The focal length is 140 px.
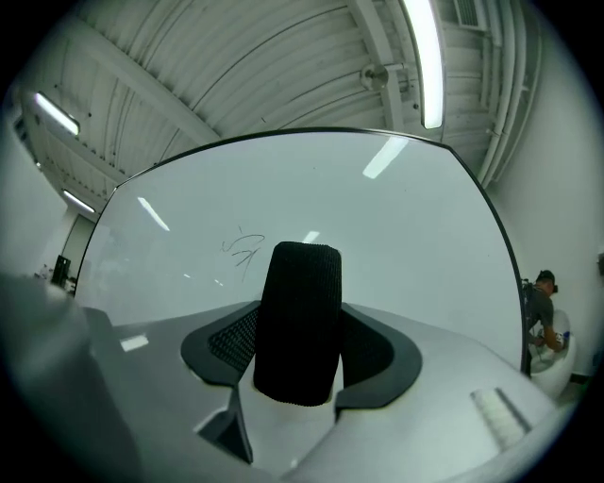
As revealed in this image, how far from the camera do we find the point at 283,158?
0.191 meters

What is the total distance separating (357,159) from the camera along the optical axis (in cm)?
17.9

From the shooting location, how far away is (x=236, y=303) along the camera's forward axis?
12.2 cm

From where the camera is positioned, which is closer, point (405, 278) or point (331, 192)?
point (405, 278)

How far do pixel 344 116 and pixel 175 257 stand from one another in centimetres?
146.6

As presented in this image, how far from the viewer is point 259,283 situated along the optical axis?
4.87 inches

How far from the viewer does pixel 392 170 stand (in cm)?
16.8

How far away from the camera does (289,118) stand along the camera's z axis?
102.7cm

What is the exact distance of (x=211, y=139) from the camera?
1119 mm

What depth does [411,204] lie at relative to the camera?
0.145 metres

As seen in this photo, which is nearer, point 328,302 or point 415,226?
point 328,302

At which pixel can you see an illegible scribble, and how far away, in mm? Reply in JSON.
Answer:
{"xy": [243, 248], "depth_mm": 139}

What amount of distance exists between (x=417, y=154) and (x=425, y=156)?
0.016 meters

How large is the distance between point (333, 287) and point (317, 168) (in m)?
0.153

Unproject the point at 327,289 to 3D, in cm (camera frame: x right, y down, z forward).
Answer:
(1.6, 3.2, 8.7)

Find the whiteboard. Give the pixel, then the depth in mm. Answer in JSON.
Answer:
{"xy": [396, 227], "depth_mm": 134}

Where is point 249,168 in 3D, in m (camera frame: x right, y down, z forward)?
(-0.078, -0.104, 0.190)

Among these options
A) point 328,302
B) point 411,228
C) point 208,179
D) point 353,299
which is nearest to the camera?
point 328,302

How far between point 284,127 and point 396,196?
1.398m
